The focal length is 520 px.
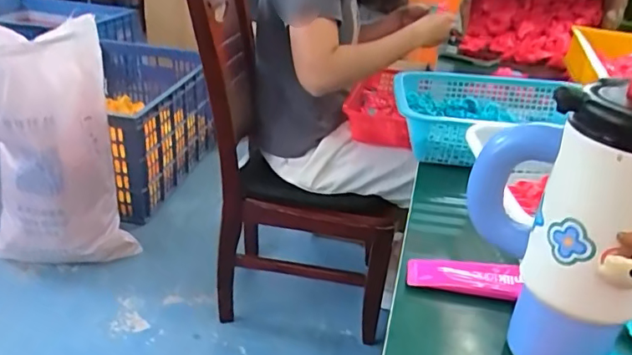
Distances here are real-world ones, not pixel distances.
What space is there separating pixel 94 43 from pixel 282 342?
3.460 ft

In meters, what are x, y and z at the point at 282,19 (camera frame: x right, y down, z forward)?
(-0.076, -0.352, 1.172)

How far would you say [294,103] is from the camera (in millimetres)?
1202

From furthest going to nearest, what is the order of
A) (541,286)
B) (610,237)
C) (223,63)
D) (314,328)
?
(314,328), (223,63), (541,286), (610,237)

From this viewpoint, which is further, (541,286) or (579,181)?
(541,286)

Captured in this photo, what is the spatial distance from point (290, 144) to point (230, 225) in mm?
279

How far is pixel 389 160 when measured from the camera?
1232 mm

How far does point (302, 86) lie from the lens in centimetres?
116.7

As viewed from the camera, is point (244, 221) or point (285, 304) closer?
point (244, 221)

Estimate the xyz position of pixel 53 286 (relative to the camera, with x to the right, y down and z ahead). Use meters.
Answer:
(-0.870, 0.362, 1.681)

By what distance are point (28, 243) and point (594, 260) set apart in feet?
5.619

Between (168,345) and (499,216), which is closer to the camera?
(499,216)

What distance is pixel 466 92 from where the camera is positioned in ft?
3.462

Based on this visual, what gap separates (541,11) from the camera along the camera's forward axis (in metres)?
1.999

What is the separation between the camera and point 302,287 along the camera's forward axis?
153.8 cm

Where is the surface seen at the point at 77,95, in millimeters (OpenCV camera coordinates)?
(-702, -241, 1514)

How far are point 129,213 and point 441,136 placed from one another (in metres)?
1.499

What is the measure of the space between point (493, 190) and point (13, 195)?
5.061ft

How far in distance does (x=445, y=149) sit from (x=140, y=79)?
2.202 meters

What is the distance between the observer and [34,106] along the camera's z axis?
4.663ft

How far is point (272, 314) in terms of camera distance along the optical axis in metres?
1.552

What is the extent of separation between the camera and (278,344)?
4.787 feet

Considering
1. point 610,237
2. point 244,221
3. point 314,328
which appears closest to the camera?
point 610,237
